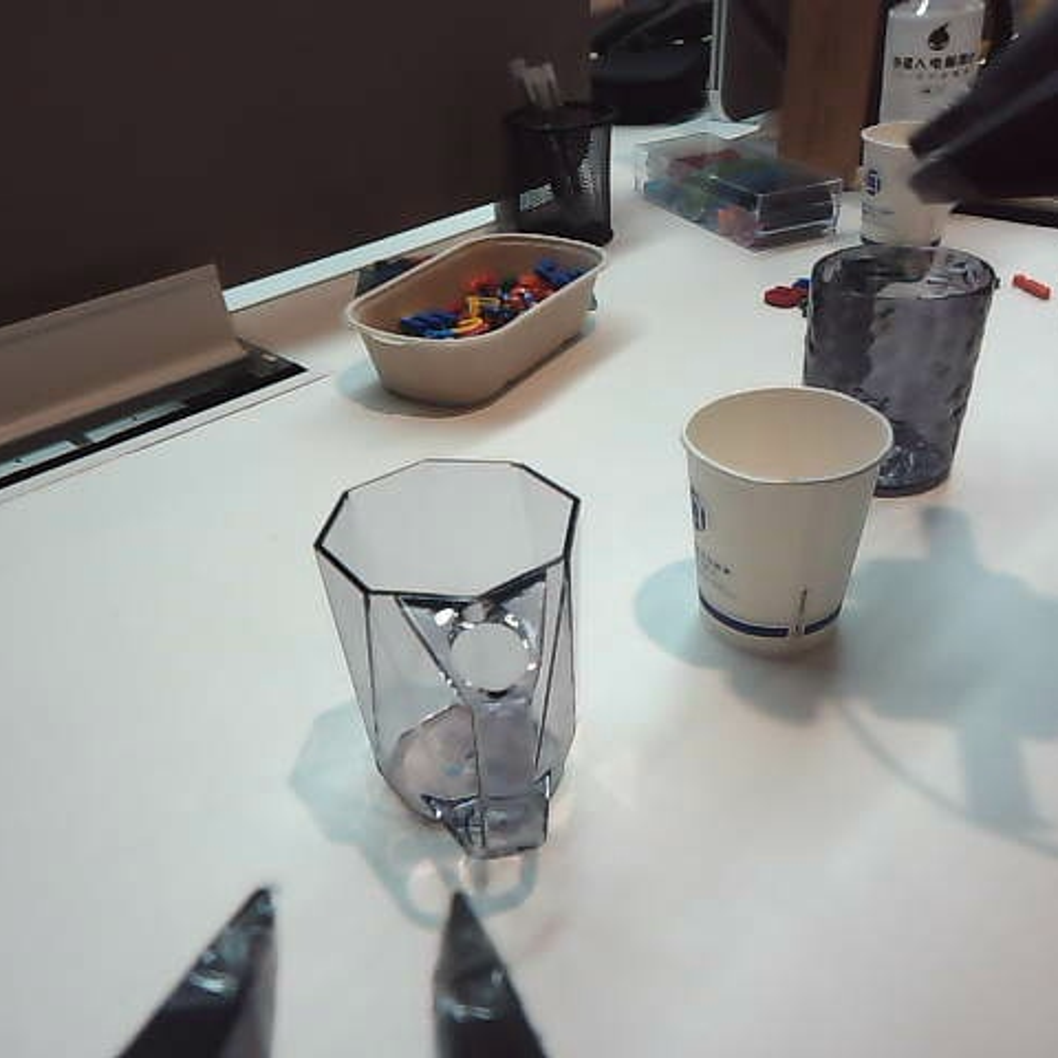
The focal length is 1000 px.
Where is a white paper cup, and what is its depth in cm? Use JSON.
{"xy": [781, 461], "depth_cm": 39.9}
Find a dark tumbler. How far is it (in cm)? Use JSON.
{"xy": [900, 314], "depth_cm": 42.5}
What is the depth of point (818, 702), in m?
0.364
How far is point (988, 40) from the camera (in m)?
0.764
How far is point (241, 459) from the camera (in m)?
0.561
